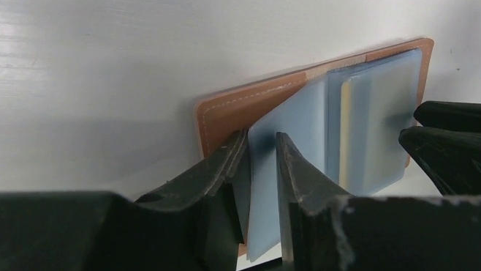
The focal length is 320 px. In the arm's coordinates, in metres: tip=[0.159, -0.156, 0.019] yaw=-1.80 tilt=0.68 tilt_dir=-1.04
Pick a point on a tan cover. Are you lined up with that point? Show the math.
Tan cover: pixel (250, 105)
Going straight down, the gripper lands at: (261, 136)
Error right in the picture ~ -0.001 m
Error up in the picture ~ 0.012 m
Picture right, in the arm's axes = (cos(yaw), sin(yaw)) = (cos(-1.80), sin(-1.80)) = (-0.227, -0.974)
Picture up, in the arm's axes = (-sin(yaw), cos(yaw)) = (0.974, -0.227)
Move = error right * picture right + error up * picture up = -0.001 * (-0.227, -0.974) + 0.012 * (0.974, -0.227) = (0.012, -0.002) m
New position = tip + move = (0.159, -0.156) + (0.012, -0.002) = (0.171, -0.158) m
Distance to move = sqrt(0.012**2 + (-0.002)**2) = 0.012 m
Lined up (within 0.02 m)? 0.012 < 0.02, so yes
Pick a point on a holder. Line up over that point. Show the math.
Holder: pixel (262, 149)
Going straight down, the gripper lands at: (261, 136)
Error right in the picture ~ -0.001 m
Error up in the picture ~ -0.006 m
Picture right, in the arm's axes = (cos(yaw), sin(yaw)) = (cos(-1.80), sin(-1.80)) = (-0.227, -0.974)
Picture up, in the arm's axes = (-sin(yaw), cos(yaw)) = (0.974, -0.227)
Move = error right * picture right + error up * picture up = -0.001 * (-0.227, -0.974) + (-0.006) * (0.974, -0.227) = (-0.006, 0.002) m
New position = tip + move = (0.159, -0.156) + (-0.006, 0.002) = (0.153, -0.154) m
Distance to move = sqrt((-0.006)**2 + 0.002**2) = 0.006 m
Lined up already (within 0.02 m)? 0.006 < 0.02, so yes
